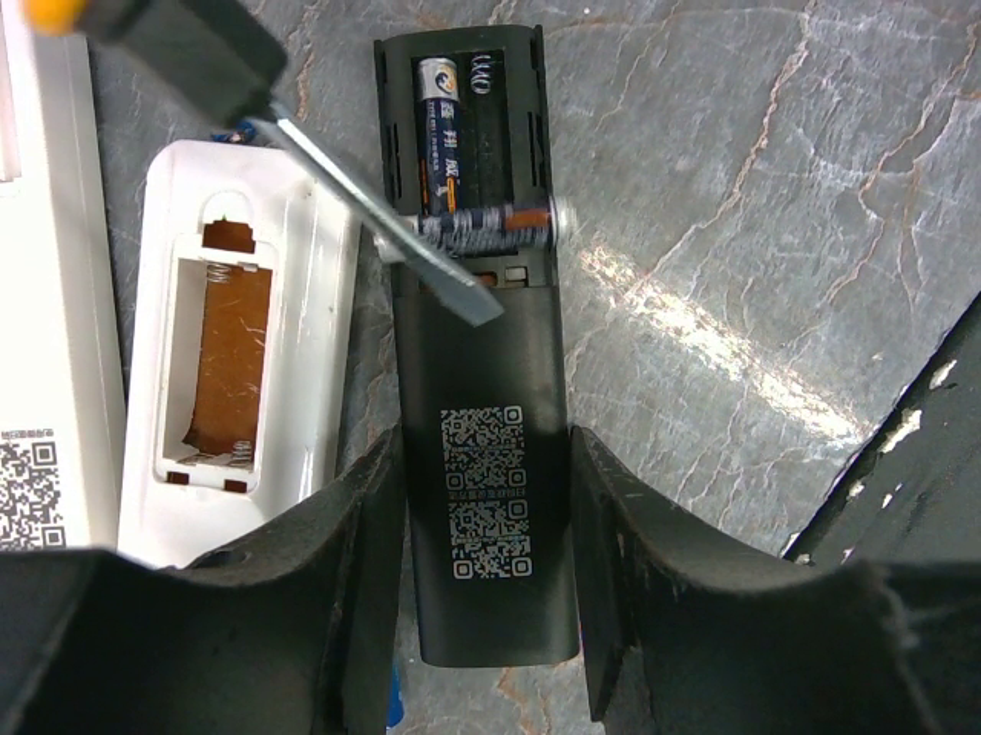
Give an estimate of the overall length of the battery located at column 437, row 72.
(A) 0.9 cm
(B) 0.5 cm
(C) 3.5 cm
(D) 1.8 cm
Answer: C
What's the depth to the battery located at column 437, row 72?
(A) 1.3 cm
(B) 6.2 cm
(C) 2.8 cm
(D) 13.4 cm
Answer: D
